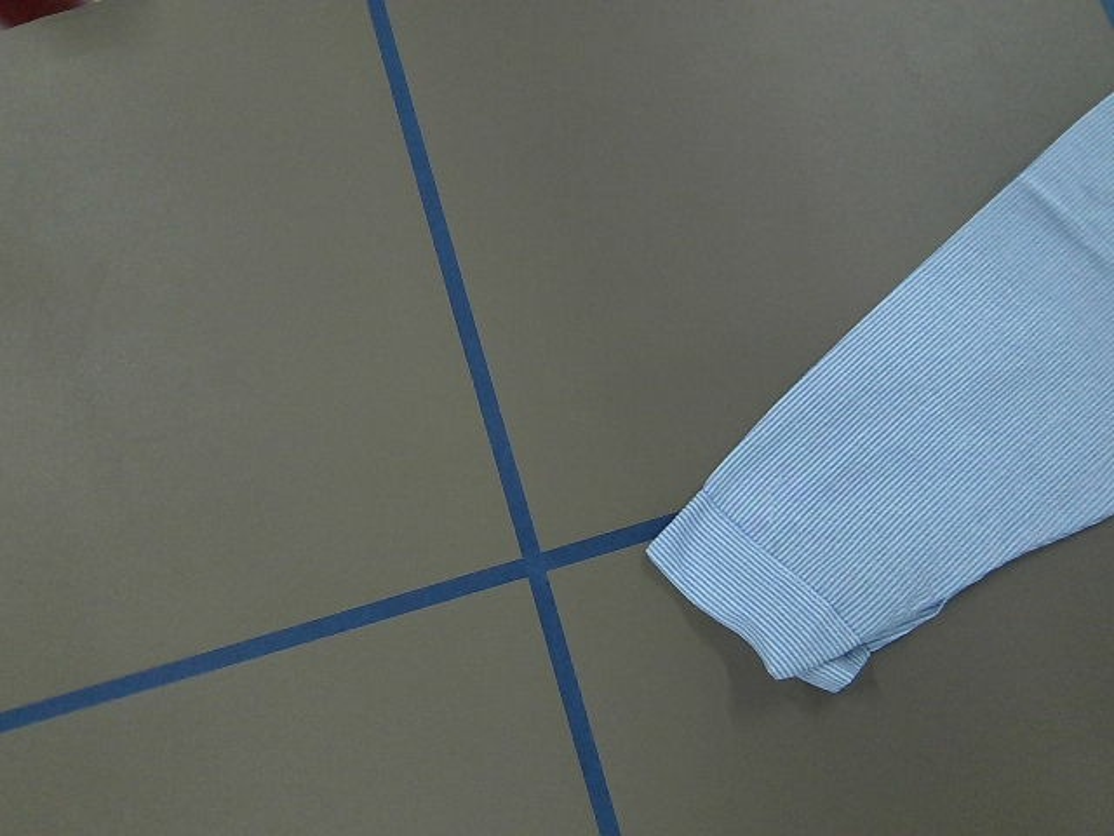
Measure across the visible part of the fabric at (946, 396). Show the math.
Actual size ~ 14.8 cm
Opposite edges: (869, 313), (1071, 532)
Size in pixels = sqrt((1071 - 869)**2 + (532 - 313)**2) = 298 px
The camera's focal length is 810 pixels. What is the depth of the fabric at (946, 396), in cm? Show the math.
Distance from the camera = focal length * actual size / size in pixels = 810 * 14.8 / 298 = 40.2 cm
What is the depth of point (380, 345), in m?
0.441
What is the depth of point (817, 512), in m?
0.408
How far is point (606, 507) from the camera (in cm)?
42.0
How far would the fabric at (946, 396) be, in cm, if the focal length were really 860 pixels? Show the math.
Distance from the camera = focal length * actual size / size in pixels = 860 * 14.8 / 298 = 42.7 cm
